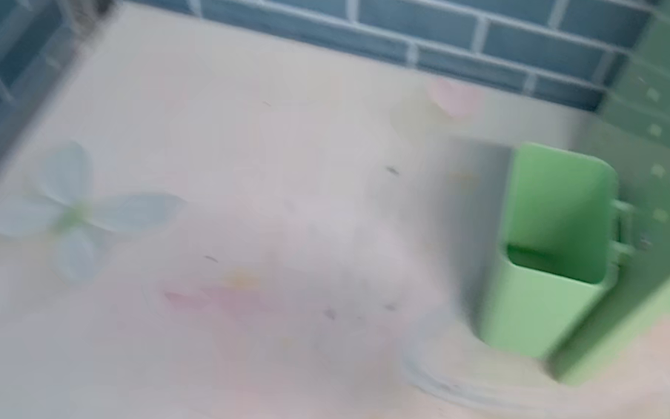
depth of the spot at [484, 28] Around 49.2 centimetres.
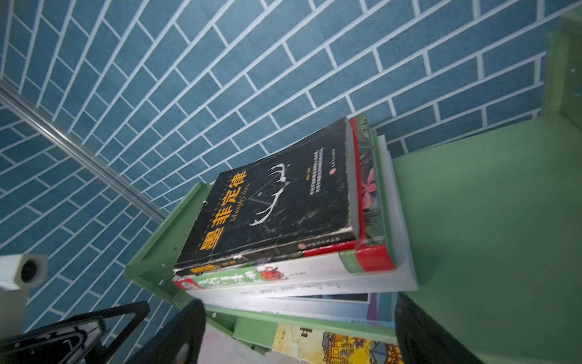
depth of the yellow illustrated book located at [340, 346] Around 29.1 centimetres.
